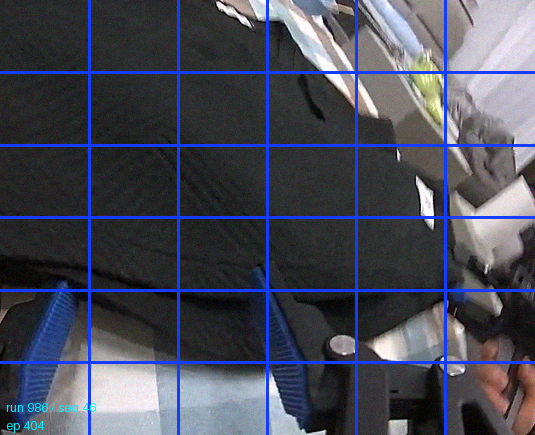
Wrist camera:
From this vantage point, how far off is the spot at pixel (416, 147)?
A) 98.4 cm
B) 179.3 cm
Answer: A
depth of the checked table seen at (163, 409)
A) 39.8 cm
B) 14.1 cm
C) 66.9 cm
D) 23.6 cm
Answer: B
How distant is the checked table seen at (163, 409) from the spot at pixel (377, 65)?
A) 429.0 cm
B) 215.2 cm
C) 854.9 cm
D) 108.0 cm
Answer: D
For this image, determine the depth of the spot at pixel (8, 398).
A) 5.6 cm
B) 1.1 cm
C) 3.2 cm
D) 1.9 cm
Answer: A
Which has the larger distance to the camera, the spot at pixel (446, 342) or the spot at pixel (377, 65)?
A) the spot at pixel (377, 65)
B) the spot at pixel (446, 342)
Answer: A
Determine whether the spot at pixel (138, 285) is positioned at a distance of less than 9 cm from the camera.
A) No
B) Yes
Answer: A
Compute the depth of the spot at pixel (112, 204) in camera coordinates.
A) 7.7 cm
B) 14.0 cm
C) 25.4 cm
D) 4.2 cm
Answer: B
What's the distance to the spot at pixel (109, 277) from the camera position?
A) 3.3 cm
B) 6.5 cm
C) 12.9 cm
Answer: C
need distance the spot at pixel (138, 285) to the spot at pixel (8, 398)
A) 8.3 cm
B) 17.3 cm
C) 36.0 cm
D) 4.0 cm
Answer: A
